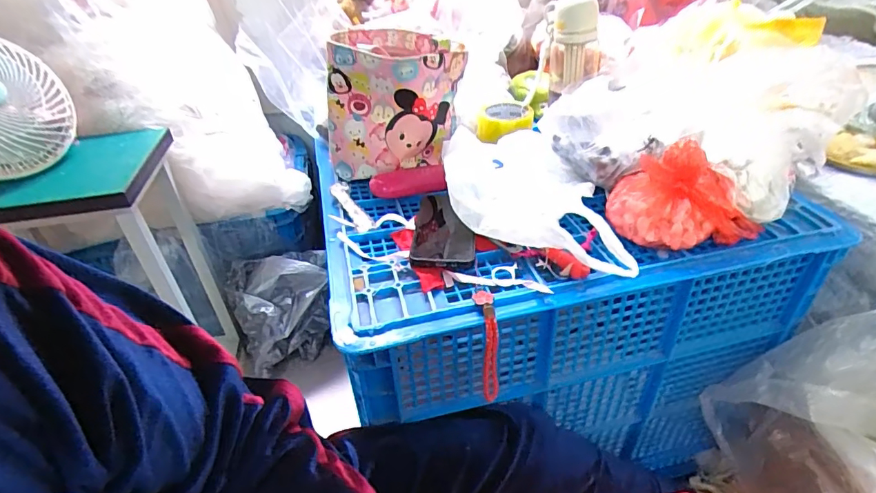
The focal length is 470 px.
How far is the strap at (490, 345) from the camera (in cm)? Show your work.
Endpoints: (482, 288), (494, 399)
Physical size ≈ 12.6 cm
Apparent size = √((494 − 482)² + (399 − 288)²) = 112 px
Depth = focal length × physical size ÷ apparent size = 470 × 12.6 ÷ 112 = 52.9 cm
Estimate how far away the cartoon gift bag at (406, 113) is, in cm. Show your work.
Endpoints: (366, 28), (366, 179)
Physical size ≈ 24.2 cm
Apparent size = 179 − 28 = 151 px
Depth = focal length × physical size ÷ apparent size = 470 × 24.2 ÷ 151 = 75.3 cm
